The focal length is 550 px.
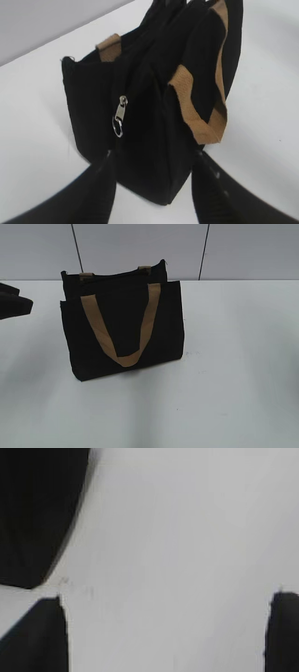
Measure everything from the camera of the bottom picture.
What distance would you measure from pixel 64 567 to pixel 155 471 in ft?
0.43

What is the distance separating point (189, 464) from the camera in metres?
0.54

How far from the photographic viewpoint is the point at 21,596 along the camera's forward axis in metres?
0.49

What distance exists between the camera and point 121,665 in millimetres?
466

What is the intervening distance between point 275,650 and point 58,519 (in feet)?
1.25

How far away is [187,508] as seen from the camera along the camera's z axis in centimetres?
52.3

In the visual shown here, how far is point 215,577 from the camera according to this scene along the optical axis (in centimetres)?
49.6

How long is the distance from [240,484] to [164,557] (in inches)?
4.21

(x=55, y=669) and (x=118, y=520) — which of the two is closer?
(x=55, y=669)

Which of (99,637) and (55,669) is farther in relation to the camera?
(99,637)

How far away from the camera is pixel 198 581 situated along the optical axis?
0.49m

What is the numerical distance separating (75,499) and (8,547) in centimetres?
8.9

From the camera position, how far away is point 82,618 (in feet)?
1.58

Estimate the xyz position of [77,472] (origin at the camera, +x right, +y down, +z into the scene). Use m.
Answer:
(-0.064, -0.078, 0.495)

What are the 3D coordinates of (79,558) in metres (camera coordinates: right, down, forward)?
(-0.062, -0.002, 0.503)

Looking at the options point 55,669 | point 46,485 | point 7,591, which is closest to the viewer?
point 55,669

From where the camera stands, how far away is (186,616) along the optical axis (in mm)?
482

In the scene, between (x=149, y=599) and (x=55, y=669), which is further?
(x=149, y=599)

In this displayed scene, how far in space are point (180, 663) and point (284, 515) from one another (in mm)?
173

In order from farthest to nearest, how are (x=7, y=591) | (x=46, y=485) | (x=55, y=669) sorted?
1. (x=7, y=591)
2. (x=46, y=485)
3. (x=55, y=669)

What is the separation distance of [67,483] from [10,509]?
8.7cm

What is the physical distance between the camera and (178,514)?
1.706 ft

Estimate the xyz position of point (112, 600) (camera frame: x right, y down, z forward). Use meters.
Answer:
(-0.032, 0.035, 0.488)
